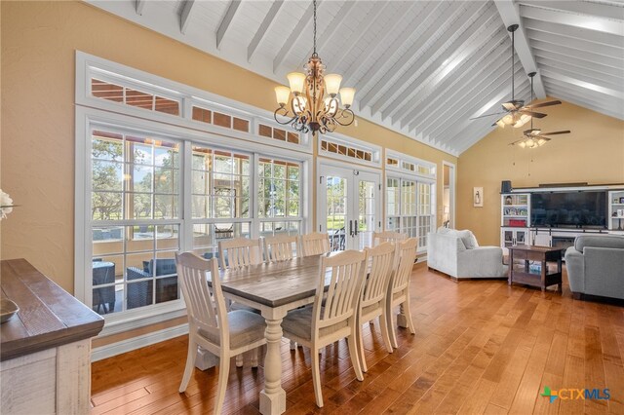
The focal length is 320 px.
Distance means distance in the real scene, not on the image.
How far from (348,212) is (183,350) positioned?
11.2 feet

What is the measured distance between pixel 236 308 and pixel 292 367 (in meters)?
0.70

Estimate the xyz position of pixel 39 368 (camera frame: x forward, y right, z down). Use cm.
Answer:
(96, -83, 49)

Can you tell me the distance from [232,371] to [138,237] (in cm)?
158

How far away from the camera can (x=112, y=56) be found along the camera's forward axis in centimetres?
280

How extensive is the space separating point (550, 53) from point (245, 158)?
5964mm

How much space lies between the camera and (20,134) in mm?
2381

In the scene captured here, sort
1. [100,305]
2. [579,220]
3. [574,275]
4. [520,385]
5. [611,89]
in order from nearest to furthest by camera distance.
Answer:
[520,385] → [100,305] → [574,275] → [611,89] → [579,220]

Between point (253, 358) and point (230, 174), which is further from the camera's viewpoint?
point (230, 174)

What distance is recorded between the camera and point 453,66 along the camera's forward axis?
5469mm

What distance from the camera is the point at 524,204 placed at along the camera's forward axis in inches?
334

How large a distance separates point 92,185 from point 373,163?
4663 mm

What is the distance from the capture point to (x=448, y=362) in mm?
2713

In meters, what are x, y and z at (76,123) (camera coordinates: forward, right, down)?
(2.61, -1.95, -0.70)

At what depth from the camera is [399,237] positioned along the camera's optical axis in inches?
155

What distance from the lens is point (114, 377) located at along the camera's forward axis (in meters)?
2.48

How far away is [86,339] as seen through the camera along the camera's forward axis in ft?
3.40

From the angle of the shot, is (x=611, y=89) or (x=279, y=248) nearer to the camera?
(x=279, y=248)

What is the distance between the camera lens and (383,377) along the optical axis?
8.12 feet

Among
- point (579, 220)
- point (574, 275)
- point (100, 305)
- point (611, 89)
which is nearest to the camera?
point (100, 305)

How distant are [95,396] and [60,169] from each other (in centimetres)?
175

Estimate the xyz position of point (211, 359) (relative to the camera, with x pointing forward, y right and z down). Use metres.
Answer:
(2.63, -0.84, 1.27)

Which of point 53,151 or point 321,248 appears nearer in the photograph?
point 53,151
